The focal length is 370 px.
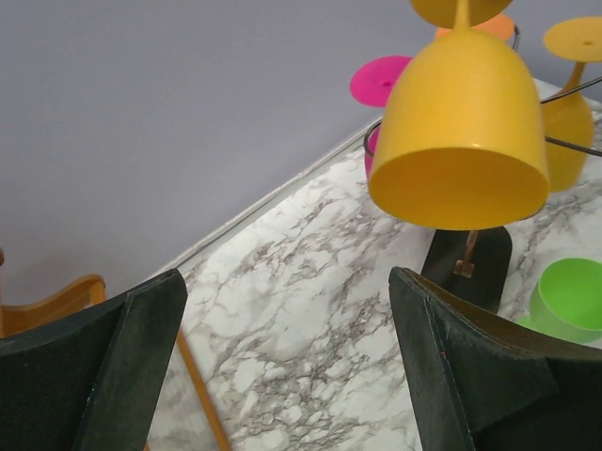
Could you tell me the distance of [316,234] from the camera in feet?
2.302

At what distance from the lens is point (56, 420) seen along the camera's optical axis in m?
0.072

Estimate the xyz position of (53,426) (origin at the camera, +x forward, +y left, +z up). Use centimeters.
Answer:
(7.1, 4.9, -3.8)

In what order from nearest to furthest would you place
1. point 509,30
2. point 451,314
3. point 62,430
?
1. point 62,430
2. point 451,314
3. point 509,30

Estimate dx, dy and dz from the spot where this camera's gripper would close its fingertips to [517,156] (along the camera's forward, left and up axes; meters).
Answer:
(0.001, -0.095, 0.049)

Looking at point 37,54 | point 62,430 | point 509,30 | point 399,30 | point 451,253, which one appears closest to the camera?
point 62,430

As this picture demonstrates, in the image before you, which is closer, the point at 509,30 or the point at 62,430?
the point at 62,430

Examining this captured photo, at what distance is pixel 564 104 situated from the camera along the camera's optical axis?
0.385 m

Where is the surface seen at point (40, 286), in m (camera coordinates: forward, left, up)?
(0.611, 0.442, -0.093)

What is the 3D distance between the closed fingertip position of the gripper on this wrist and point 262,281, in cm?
53.1

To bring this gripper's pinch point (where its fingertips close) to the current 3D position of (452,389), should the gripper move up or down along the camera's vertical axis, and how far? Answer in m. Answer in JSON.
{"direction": "down", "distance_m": 0.020}

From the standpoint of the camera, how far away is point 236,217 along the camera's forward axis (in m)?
0.770

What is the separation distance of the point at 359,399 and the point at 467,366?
492 mm

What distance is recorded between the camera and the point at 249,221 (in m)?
0.762

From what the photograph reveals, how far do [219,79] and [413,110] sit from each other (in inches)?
19.05

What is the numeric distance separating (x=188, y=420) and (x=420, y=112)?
57.2 centimetres

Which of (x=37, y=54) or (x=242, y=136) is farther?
(x=242, y=136)

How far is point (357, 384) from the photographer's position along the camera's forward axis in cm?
53.5

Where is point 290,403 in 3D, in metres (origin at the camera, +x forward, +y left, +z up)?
(0.542, 0.021, -0.256)

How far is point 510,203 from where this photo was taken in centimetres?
17.7

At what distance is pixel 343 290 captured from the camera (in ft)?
2.046

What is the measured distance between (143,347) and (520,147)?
0.161 m

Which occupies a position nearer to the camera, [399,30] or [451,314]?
[451,314]

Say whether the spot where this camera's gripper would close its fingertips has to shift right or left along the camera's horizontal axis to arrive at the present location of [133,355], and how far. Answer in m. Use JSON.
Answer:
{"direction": "left", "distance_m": 0.041}

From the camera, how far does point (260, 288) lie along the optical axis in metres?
0.663

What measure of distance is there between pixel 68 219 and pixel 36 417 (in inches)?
23.65

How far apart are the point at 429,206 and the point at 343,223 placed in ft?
1.668
